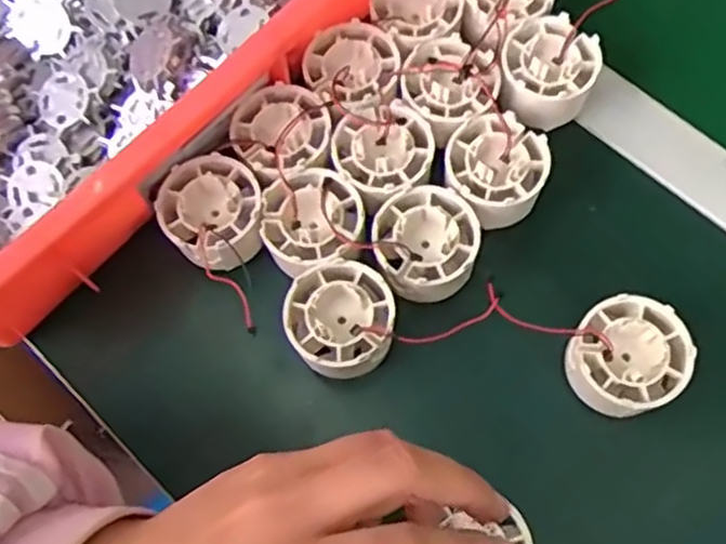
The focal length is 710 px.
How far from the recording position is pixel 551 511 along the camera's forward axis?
0.365 m

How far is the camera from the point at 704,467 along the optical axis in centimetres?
36.1

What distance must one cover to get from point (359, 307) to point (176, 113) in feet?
0.411

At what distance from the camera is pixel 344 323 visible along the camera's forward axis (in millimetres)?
351

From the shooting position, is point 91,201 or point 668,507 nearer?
point 91,201

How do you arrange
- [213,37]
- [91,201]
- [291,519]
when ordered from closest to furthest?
[291,519]
[91,201]
[213,37]

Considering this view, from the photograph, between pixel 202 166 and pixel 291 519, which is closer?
pixel 291 519

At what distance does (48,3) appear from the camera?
1.375 ft

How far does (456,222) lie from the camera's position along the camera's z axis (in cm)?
35.7

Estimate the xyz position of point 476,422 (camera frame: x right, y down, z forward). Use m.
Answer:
(0.059, 0.079, 0.371)

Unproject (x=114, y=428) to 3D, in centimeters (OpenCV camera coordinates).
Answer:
(-13.6, 8.6, 39.2)

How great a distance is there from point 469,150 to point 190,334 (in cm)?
17.8

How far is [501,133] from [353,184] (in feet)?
0.267

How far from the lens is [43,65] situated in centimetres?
42.2

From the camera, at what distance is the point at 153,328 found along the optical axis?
1.276 ft

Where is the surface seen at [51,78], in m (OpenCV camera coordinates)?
(-0.178, -0.110, 0.413)

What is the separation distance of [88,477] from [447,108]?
0.247 m

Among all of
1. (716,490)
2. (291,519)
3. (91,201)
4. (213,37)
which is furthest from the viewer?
(213,37)

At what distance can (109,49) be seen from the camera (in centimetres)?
41.0

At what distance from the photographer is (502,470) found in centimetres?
37.0

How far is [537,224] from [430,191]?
0.250 feet

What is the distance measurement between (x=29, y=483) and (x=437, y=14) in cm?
30.4

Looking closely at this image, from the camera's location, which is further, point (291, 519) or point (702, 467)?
point (702, 467)
